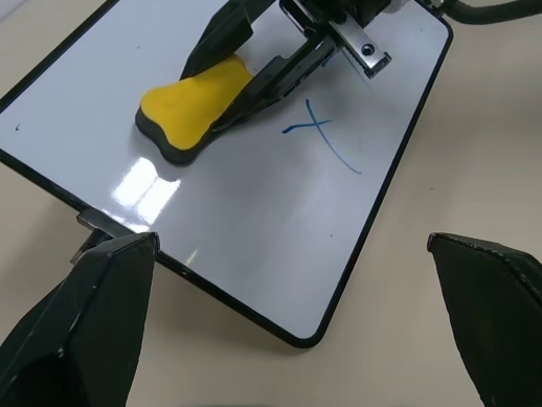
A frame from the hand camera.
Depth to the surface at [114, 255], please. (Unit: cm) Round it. 8 cm, roughly.
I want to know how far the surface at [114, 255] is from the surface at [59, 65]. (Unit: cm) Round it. I'd say 16 cm.
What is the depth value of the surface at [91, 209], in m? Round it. Maybe 0.18 m.
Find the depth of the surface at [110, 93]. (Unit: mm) I'd say 204 mm.
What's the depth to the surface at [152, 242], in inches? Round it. Roughly 4 in.
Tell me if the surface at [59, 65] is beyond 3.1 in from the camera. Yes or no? Yes
